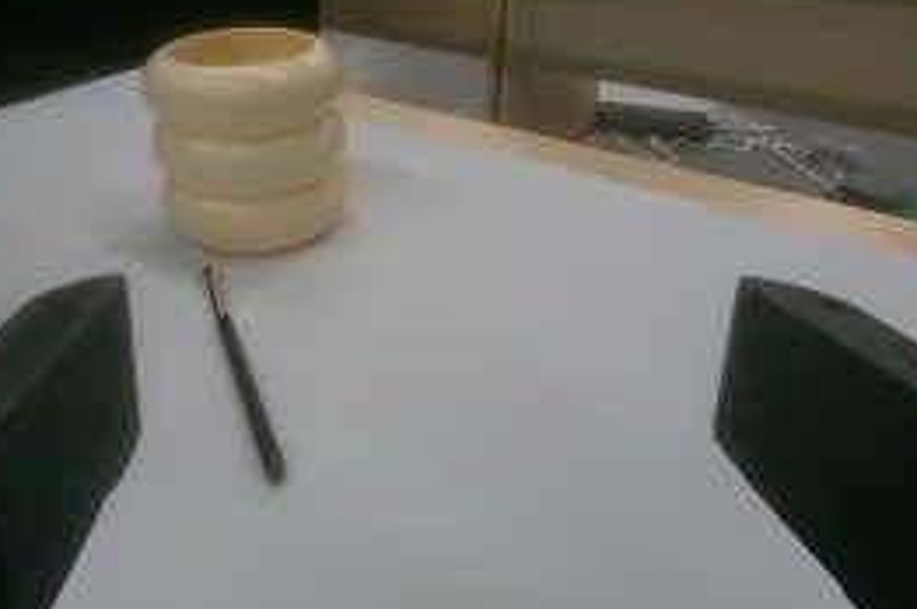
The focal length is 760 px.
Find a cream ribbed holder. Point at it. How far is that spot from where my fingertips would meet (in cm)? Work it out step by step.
Where the fingertips would meet: at (415, 306), depth ≈ 11.2 cm
Cream ribbed holder: at (239, 85), depth ≈ 35.5 cm
Ahead = object depth − fingertip depth = 35.5 − 11.2 = 24.3 cm
Right of the fingertips ≈ -6.3 cm
Down from the fingertips ≈ -8.9 cm
Total distance = √(ahead² + right² + down²) = √(24.3² + (-6.3)² + (-8.9)²) = 26.6 cm
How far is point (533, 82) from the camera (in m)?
2.080
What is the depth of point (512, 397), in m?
0.302
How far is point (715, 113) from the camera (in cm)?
241.7
